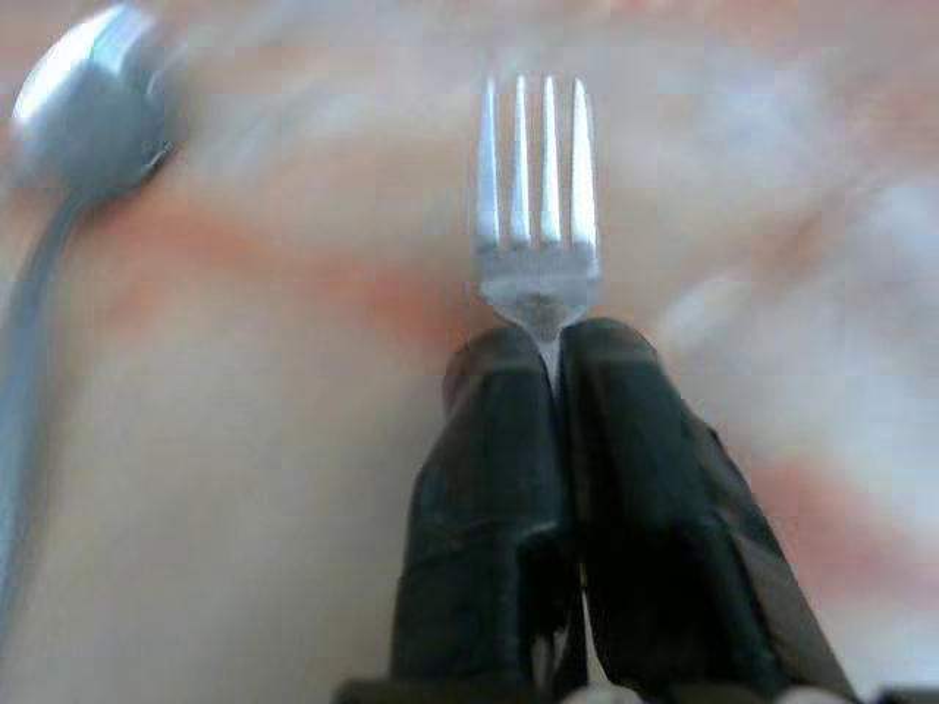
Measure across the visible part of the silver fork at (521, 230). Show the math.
Actual span ≈ 2.5 cm
Endpoints: (476, 233), (596, 226)
Span in pixels = √((596 - 476)² + (233 - 226)²) = 120 px
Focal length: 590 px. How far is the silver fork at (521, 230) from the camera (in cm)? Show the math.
Depth = focal length · actual span / span in pixels = 590 · 2.5 / 120 = 12.3 cm
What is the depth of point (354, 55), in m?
0.178
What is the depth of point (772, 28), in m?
0.187
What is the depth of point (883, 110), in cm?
16.3
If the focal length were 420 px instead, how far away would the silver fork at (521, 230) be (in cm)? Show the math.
Depth = focal length · actual span / span in pixels = 420 · 2.5 / 120 = 8.8 cm
